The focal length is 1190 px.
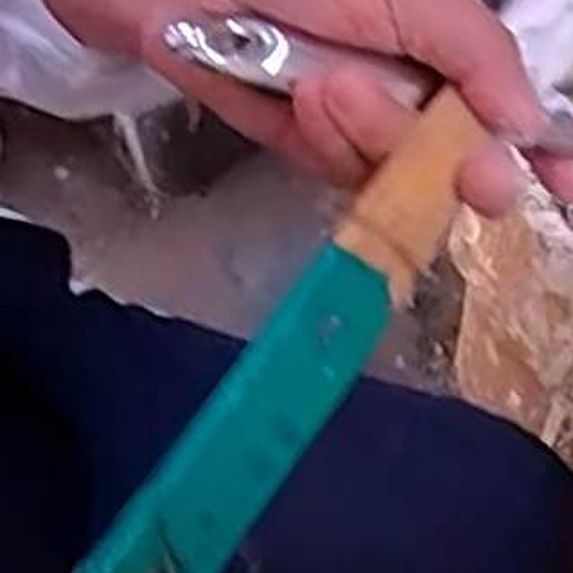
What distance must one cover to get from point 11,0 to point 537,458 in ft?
1.325

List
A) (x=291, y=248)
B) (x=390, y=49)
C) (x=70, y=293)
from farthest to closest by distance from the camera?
(x=291, y=248), (x=70, y=293), (x=390, y=49)

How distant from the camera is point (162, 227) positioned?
1.289m

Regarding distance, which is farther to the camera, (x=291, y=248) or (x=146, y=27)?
(x=291, y=248)

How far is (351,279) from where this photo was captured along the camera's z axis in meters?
0.303

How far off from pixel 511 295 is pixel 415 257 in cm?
44.0

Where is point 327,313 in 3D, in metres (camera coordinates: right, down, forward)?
(0.010, 0.007, 0.299)

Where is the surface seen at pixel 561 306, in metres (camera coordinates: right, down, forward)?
(0.156, 0.011, 0.671)

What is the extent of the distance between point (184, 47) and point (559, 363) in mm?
477

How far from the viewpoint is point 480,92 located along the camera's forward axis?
32.1cm

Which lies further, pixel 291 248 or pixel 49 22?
pixel 291 248

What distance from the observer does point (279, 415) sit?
291 millimetres

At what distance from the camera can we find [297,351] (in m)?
0.293

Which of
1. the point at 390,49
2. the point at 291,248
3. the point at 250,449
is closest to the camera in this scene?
the point at 250,449

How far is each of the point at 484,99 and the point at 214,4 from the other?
0.257ft

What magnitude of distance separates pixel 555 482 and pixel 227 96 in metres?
0.364

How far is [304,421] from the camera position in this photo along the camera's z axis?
29.5 centimetres

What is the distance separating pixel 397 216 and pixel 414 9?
5.6 cm

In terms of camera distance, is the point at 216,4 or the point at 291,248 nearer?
the point at 216,4

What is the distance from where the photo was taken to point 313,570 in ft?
1.888

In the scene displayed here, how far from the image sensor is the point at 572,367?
2.343 feet

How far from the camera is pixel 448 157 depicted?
0.321 m

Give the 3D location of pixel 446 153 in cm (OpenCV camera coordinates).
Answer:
(4.4, -3.6, 32.1)
